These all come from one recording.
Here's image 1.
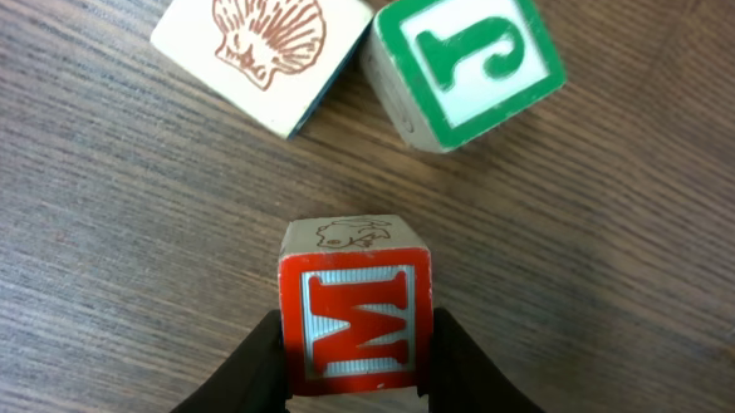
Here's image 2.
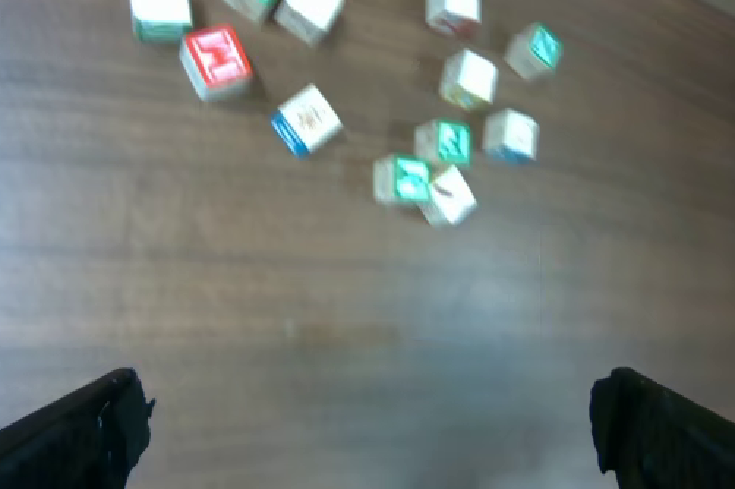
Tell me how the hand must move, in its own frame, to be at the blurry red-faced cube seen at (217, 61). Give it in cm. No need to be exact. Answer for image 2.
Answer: 9 cm to the left, 4 cm up and 22 cm forward
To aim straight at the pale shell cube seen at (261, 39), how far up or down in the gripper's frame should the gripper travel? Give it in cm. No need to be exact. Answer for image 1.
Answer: 6 cm up
